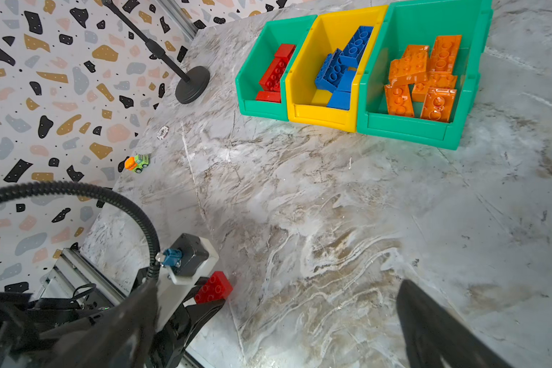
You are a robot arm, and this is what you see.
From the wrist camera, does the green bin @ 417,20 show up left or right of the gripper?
Pretty sure it's right.
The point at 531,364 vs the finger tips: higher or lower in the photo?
In the photo, the point at 531,364 appears lower than the finger tips.
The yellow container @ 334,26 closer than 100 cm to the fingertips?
Yes.
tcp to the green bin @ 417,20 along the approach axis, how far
Something like 335 mm.
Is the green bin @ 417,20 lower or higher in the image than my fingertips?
In the image, the green bin @ 417,20 appears higher than the fingertips.
